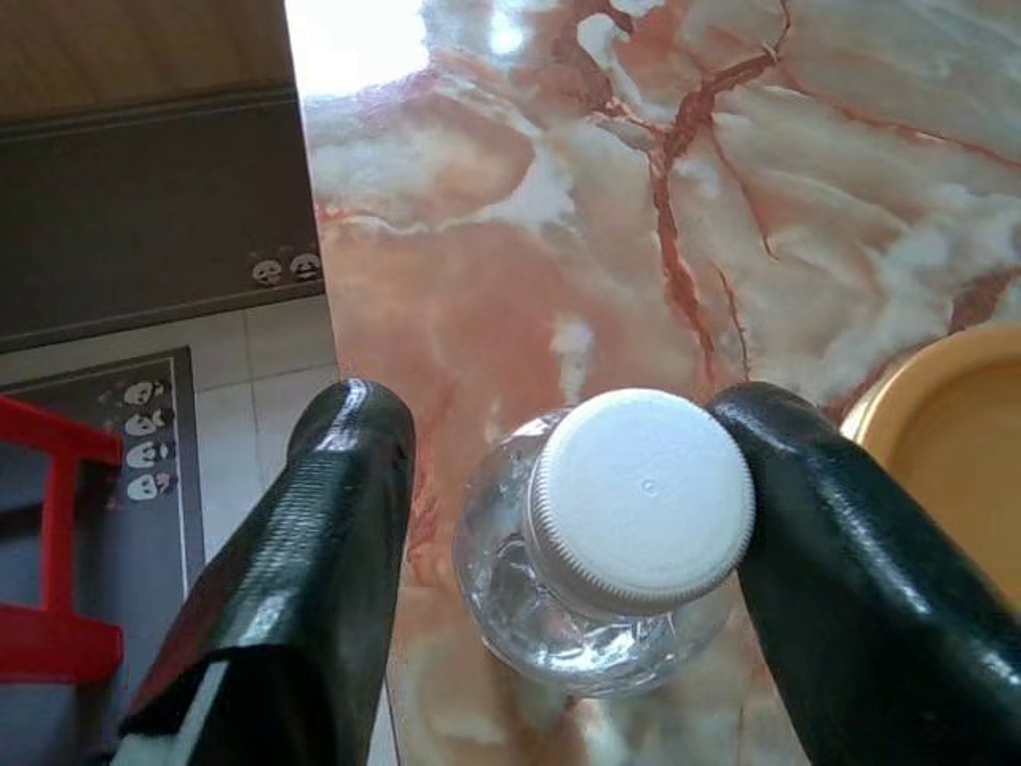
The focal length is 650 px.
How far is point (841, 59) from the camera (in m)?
0.318
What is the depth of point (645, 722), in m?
0.192
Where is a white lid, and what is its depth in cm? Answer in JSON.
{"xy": [640, 517], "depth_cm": 7.8}
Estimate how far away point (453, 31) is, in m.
0.318
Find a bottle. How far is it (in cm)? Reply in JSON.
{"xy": [603, 530], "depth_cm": 7.7}
